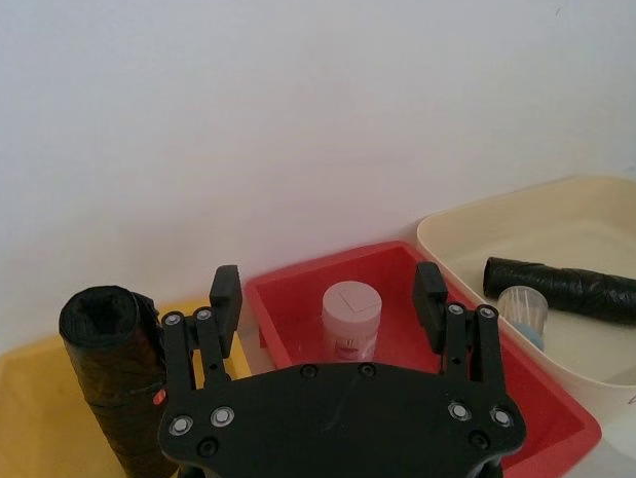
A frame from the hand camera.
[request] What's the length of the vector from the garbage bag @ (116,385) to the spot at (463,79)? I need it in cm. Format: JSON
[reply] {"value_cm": 37.3}
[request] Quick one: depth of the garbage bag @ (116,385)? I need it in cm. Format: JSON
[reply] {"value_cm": 22.2}
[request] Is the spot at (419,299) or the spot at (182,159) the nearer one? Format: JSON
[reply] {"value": "spot at (419,299)"}
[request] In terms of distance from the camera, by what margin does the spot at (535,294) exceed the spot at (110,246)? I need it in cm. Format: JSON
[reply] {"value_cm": 12.3}
